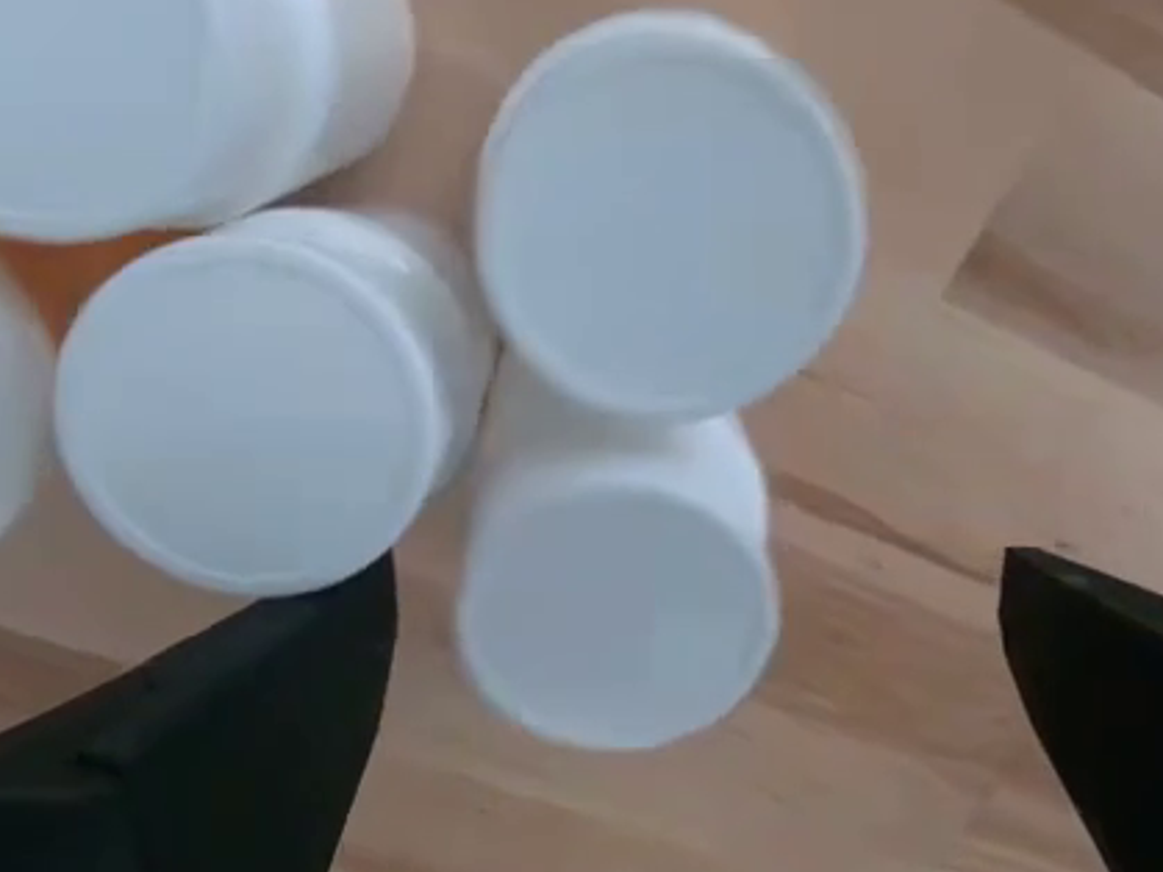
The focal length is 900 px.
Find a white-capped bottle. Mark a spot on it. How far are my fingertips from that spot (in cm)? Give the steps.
Where the fingertips would meet: at (711, 576), depth ≈ 10.9 cm
White-capped bottle: at (617, 579), depth ≈ 9.5 cm
Forward = object depth − fingertip depth = 9.5 − 10.9 = -1.4 cm
Right of the fingertips ≈ -1.1 cm
Down from the fingertips ≈ -0.2 cm
Total distance = √(forward² + right² + down²) = √((-1.4)² + (-1.1)² + (-0.2)²) = 1.8 cm
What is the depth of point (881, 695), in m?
0.191
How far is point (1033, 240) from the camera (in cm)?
15.5
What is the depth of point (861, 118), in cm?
14.6
